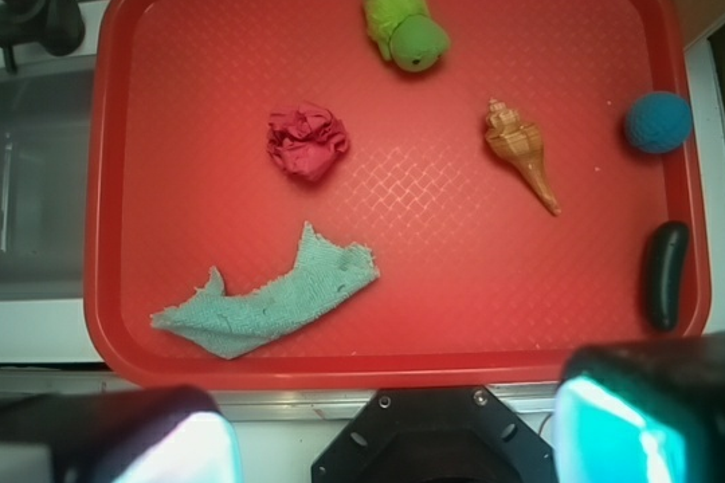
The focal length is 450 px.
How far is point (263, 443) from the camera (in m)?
0.287
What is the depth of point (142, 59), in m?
0.305
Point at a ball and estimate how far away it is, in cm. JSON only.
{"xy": [658, 122], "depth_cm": 28.5}
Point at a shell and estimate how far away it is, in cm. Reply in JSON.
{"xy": [516, 141], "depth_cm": 28.9}
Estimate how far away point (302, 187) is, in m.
0.300
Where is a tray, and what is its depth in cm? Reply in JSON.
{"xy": [494, 286], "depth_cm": 29.9}
